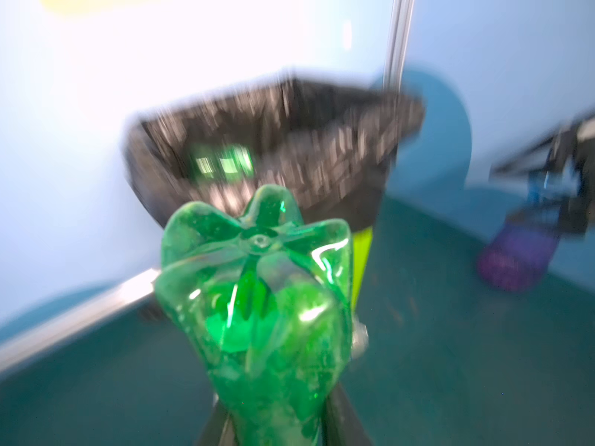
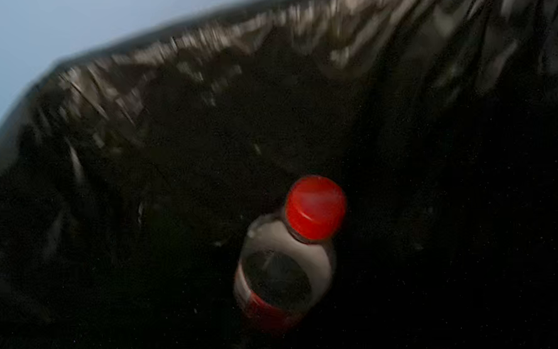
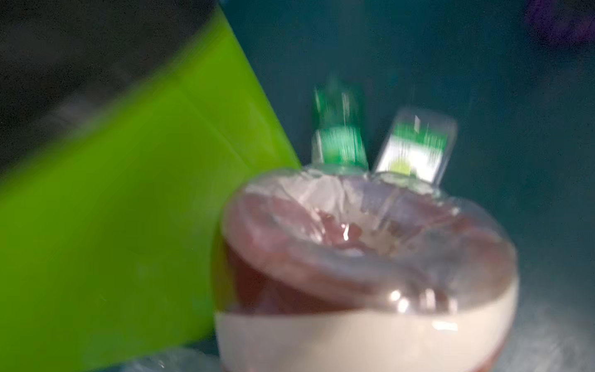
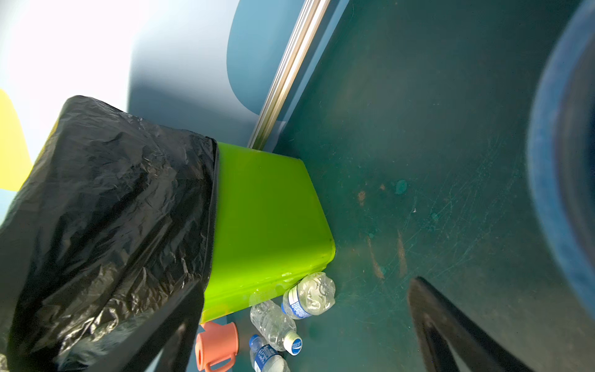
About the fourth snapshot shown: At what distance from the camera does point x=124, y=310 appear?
about 19.8 cm
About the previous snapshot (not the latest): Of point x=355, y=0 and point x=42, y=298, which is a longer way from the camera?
point x=355, y=0
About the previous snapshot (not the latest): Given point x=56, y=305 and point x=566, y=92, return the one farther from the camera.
point x=566, y=92
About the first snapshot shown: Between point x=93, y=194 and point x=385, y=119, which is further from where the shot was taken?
point x=93, y=194
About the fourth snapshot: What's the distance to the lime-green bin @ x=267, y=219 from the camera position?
about 32.9 cm
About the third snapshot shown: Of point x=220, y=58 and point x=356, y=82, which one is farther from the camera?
point x=356, y=82
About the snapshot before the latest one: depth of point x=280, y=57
about 39.8 cm
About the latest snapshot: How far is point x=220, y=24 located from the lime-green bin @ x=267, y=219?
about 32.7 cm
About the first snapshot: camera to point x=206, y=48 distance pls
about 43.2 cm
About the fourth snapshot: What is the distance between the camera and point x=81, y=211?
about 19.6 cm
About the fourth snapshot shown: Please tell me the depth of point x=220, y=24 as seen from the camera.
about 36.9 cm
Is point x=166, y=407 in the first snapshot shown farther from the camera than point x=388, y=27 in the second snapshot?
yes
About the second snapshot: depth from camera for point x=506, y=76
about 20.8 cm
